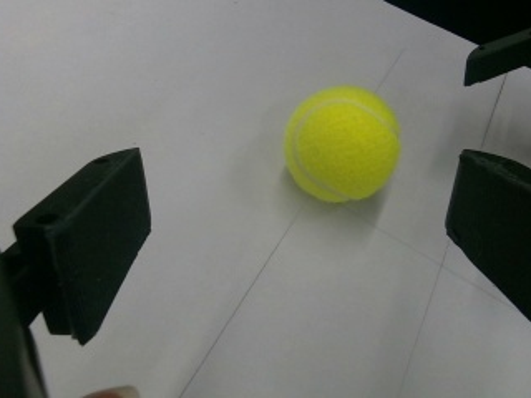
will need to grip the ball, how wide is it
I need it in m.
0.062 m
